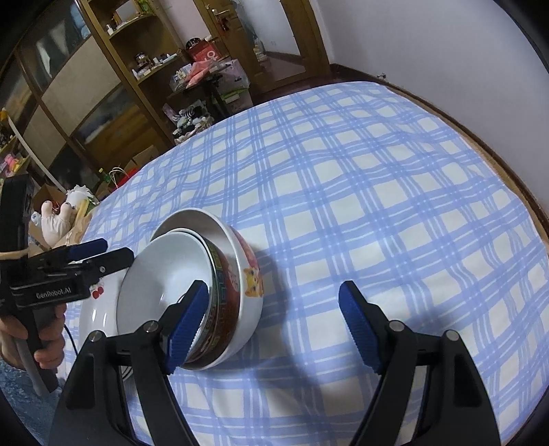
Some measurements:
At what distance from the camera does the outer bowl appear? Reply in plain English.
The distance between the camera and the outer bowl comes out to 5.3 inches.
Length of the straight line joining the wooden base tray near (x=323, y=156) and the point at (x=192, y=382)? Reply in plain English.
I can't tell, because I don't see any wooden base tray.
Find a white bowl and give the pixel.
(x=161, y=284)
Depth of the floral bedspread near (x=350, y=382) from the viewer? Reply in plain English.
There isn't a floral bedspread in this view.
